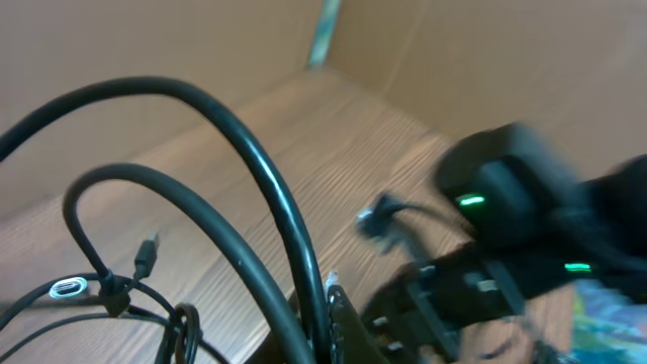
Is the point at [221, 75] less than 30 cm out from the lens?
No.
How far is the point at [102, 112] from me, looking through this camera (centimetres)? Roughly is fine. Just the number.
50
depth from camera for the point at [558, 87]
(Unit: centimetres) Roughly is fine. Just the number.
69
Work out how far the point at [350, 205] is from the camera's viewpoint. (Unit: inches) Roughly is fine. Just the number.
26
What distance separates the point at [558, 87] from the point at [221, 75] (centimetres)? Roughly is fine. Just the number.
71
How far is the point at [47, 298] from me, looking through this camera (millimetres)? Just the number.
416
